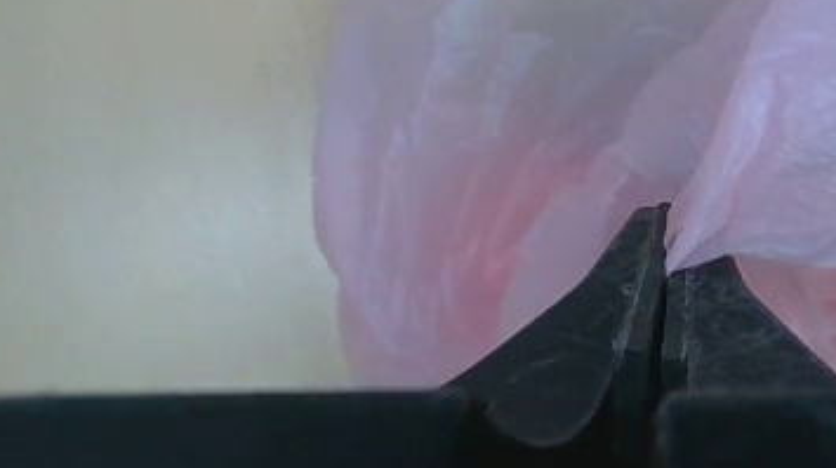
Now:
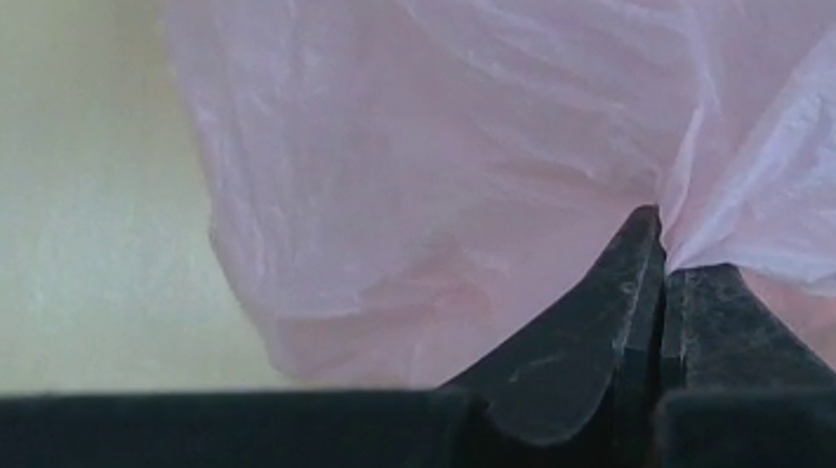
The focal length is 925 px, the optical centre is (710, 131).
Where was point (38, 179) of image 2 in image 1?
[151, 320]
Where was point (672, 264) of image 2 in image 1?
on the gripper
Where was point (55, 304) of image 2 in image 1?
hidden
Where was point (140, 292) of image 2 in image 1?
hidden
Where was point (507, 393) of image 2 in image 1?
on the gripper
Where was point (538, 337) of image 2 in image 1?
on the gripper
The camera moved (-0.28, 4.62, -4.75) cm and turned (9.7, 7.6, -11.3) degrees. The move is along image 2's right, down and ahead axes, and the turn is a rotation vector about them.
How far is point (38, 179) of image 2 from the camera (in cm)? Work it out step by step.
Match in image 1: (151, 320)
Lens distortion: too large to triangulate
Depth ≈ 28.1 cm
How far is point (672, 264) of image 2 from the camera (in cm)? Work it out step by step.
Match in image 1: it moves with the camera, so can't triangulate
Depth ≈ 11.6 cm
